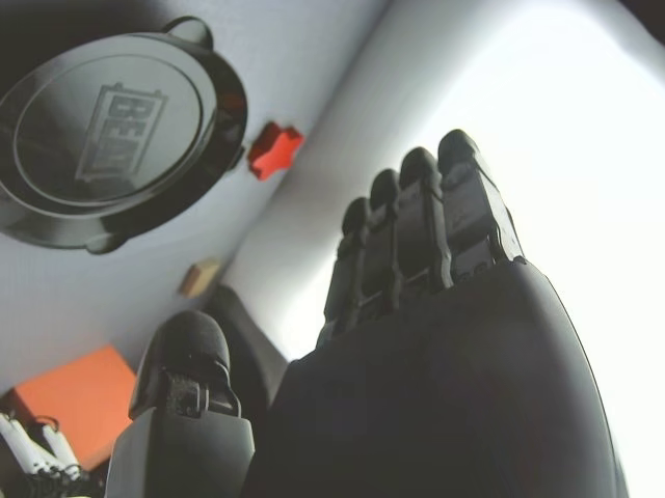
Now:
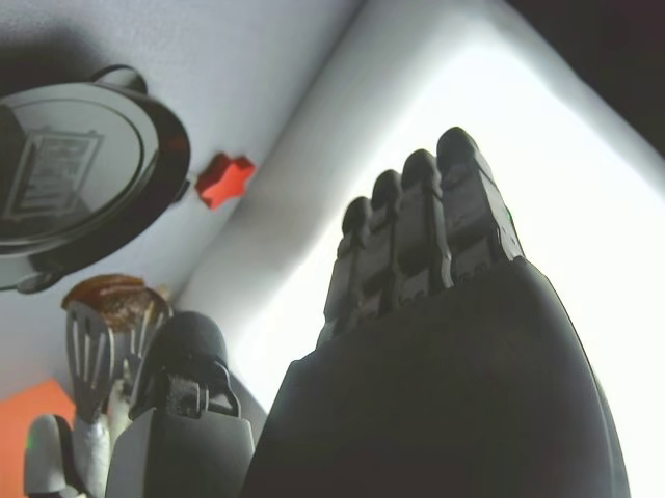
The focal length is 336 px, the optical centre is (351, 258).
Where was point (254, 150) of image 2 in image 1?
[302, 120]
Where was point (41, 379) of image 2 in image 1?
[100, 344]
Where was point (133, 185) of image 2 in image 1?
[191, 151]
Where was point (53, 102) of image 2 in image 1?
[125, 58]
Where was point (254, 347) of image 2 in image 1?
[296, 320]
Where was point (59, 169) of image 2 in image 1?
[127, 130]
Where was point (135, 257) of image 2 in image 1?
[191, 225]
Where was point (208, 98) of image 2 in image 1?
[263, 61]
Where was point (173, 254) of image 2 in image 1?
[222, 227]
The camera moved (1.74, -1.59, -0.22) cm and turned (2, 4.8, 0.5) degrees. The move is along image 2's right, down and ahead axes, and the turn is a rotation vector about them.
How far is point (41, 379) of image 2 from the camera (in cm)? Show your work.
In image 1: (100, 344)
Lens distortion: too large to triangulate
Estimated depth ≈ 34.8 cm
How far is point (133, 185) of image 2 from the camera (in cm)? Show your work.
In image 1: (191, 151)
Lens distortion: small
Corrected for the turn = (191, 151) rotated by (-2, -4.8, -0.5) degrees = (156, 161)
Disparity in y = 161 − 185 = -24 px
Pixels from centre = 161 − 258 = -97 px
Depth = (focal length × move down − pixels from centre × move ahead) / disparity = (336 × (-1.59) − (-97) × (-0.22)) / (-24) = (-534.24 − 21.34) / (-24) = -555.58 / (-24) = 23.1 cm
